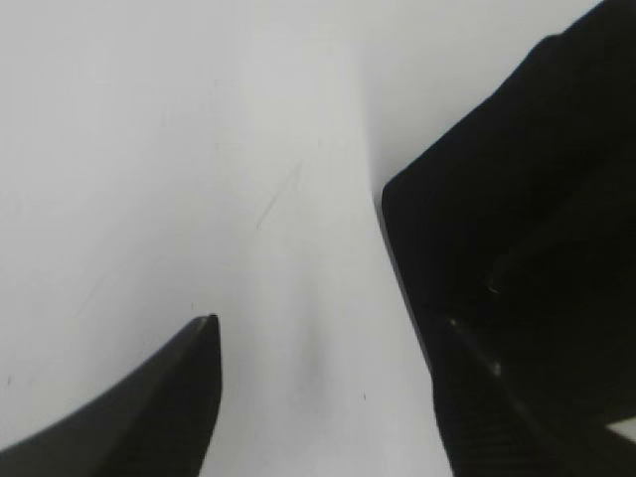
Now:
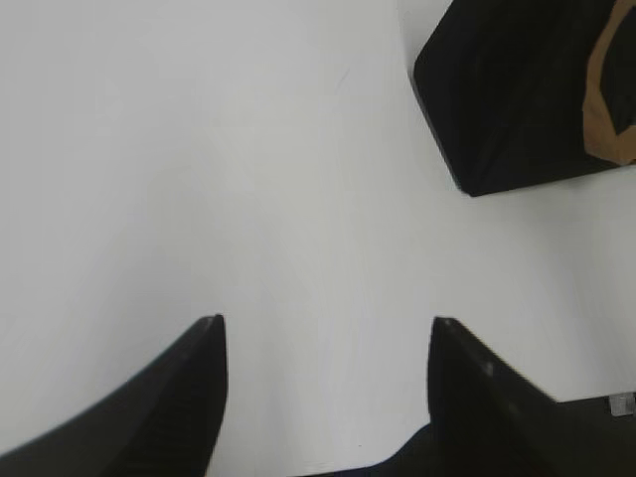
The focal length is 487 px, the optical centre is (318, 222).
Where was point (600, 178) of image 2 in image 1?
out of view
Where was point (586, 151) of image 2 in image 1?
out of view
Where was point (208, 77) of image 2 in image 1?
[37, 204]
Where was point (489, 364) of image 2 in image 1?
on the gripper
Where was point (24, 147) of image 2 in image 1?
out of view
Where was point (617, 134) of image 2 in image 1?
out of view
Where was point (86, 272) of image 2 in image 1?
out of view
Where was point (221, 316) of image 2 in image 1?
on the gripper
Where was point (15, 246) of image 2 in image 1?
out of view
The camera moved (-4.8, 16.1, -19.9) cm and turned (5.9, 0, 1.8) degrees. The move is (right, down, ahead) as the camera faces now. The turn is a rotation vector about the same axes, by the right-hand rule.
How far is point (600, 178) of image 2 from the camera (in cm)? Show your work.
In image 1: out of view, so can't triangulate
Depth ≈ 46.7 cm
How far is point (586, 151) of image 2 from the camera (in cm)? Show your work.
In image 1: out of view, so can't triangulate
Depth ≈ 40.4 cm
